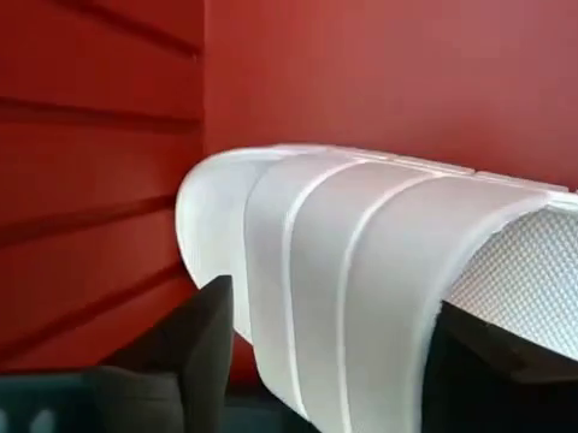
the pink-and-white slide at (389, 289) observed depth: 0.088 metres.
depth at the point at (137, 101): 0.127 metres.
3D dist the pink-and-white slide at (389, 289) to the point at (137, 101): 0.099 metres.
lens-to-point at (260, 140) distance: 0.165 metres.
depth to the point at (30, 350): 0.097 metres.
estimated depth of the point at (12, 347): 0.091 metres.
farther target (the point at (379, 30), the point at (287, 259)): The point at (379, 30).
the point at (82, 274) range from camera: 0.111 metres.
